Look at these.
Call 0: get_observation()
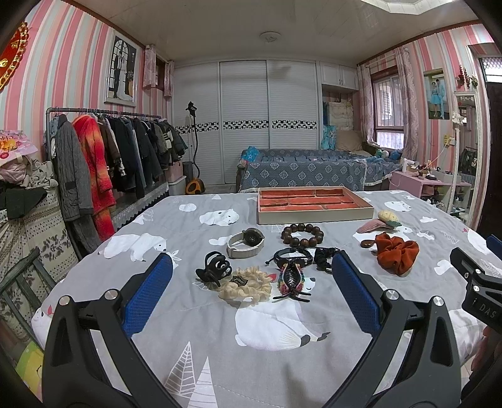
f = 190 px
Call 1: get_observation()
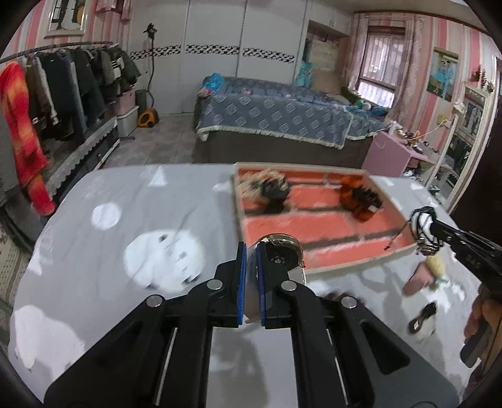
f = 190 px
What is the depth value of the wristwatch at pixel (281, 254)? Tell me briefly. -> The wristwatch at pixel (281, 254) sits about 0.129 m away.
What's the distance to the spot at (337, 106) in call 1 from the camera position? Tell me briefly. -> The depth is 2.221 m.
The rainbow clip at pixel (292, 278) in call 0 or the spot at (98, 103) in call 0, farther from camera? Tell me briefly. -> The spot at (98, 103) in call 0 is further.
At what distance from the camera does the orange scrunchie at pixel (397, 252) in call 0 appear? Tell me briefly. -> Around 0.257 m.
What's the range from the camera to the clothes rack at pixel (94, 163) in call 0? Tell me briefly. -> The depth is 0.957 m.
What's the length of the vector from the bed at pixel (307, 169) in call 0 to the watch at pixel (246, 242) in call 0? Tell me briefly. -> Approximately 1.523 m.
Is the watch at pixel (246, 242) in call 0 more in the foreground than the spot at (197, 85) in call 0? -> yes
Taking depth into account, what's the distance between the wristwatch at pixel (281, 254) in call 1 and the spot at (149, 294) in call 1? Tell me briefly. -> roughly 0.167 m
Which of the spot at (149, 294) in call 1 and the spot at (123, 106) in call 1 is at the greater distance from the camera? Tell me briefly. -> The spot at (123, 106) in call 1 lies farther out.
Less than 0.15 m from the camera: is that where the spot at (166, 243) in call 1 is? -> no
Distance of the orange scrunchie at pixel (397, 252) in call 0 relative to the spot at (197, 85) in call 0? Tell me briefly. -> I'd say 4.000 m.
